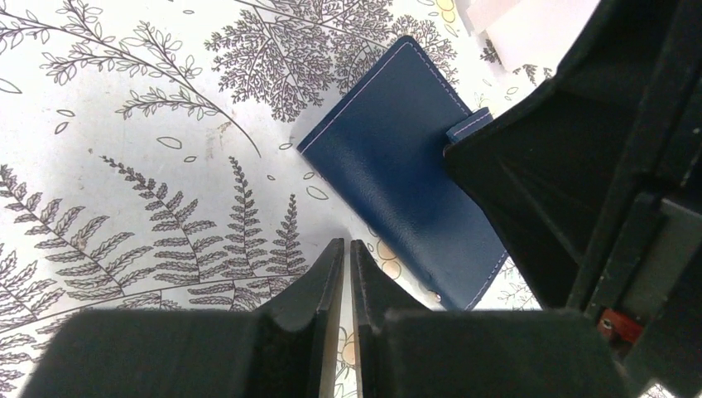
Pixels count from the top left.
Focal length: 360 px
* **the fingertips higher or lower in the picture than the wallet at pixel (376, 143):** lower
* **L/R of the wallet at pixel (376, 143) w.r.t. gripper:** right
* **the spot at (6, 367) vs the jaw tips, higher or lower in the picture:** lower
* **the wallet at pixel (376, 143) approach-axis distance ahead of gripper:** 1.3 inches
